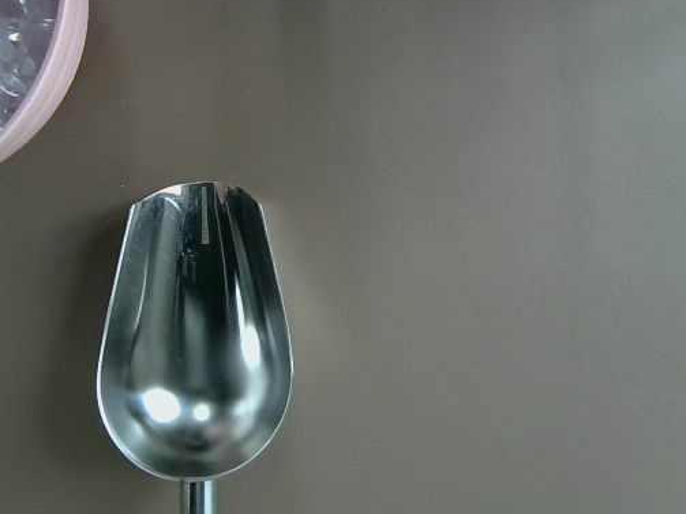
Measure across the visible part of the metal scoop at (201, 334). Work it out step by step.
Actual size ≈ 14.7 cm
Opposite edges: (177, 480), (226, 187)
Apparent size = √((226 − 177)² + (480 − 187)²) = 297 px
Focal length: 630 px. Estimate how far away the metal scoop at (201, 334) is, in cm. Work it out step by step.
Depth = focal length × actual size / apparent size = 630 × 14.7 / 297 = 31.2 cm
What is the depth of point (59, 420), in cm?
35.1
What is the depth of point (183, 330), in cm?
32.4
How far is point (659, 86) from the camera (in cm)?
33.9
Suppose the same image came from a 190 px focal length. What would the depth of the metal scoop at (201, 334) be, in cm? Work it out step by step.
Depth = focal length × actual size / apparent size = 190 × 14.7 / 297 = 9.4 cm
